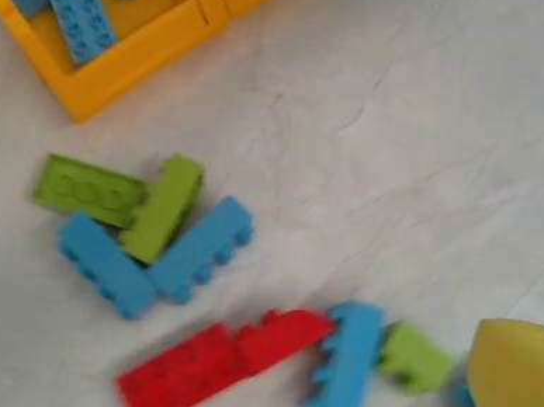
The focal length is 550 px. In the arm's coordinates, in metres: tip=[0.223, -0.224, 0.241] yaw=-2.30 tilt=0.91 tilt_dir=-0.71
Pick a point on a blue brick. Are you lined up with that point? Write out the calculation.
Blue brick: pixel (120, 279)
Spot straight below the gripper: (218, 389)
Offset right in the picture ≈ -0.051 m
Offset up in the picture ≈ 0.054 m
Picture right, in the arm's axes = (cos(yaw), sin(yaw)) = (cos(-2.30), sin(-2.30)) = (-0.666, -0.746)
Picture up, in the arm's axes = (-sin(yaw), cos(yaw)) = (0.746, -0.666)
Move = offset right × picture right + offset up × picture up = -0.051 × (-0.666, -0.746) + 0.054 × (0.746, -0.666) = (0.074, 0.002) m
Goal = tip + move = (0.223, -0.224) + (0.074, 0.002) = (0.297, -0.222) m
Length of the move = √(0.074² + 0.002²) = 0.074 m
Lined up (within 0.02 m)? 0.074 ≥ 0.02, so no
